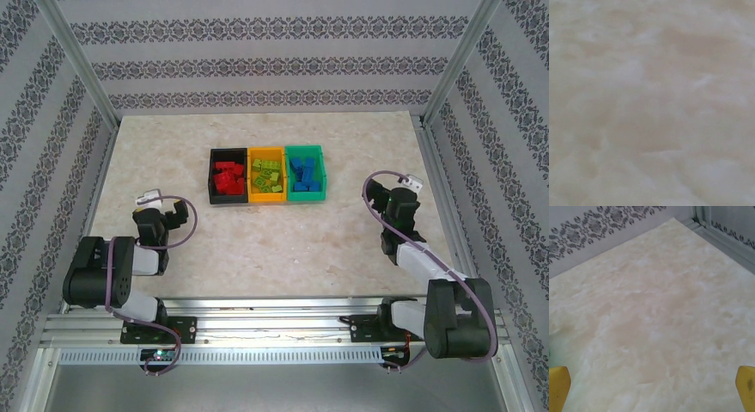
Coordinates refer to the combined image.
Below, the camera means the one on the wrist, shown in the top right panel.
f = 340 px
<question>I want to know how far pixel [621, 34] is from the camera. Measure in mm. Just the number.</question>
<answer>251</answer>
<question>Give an estimate of the distance between pixel [751, 178] and pixel [668, 51]. Measure in mm. Just the number.</question>
<answer>109</answer>
<question>Camera distance of pixel [738, 78], in mm? Just the number.</question>
<answer>222</answer>
<question>Now determine: pixel [615, 21] or pixel [587, 142], which is farther from the camera?</question>
<answer>pixel [615, 21]</answer>
<question>Let me know whether pixel [668, 51] is farther from the camera than 400mm.</question>
<answer>no</answer>
<question>Report the depth value at pixel [653, 165]. Measure in mm. Just the number.</question>
<answer>176</answer>
<question>Distance of pixel [751, 178] from the lens, in mm? Just the number.</question>
<answer>172</answer>
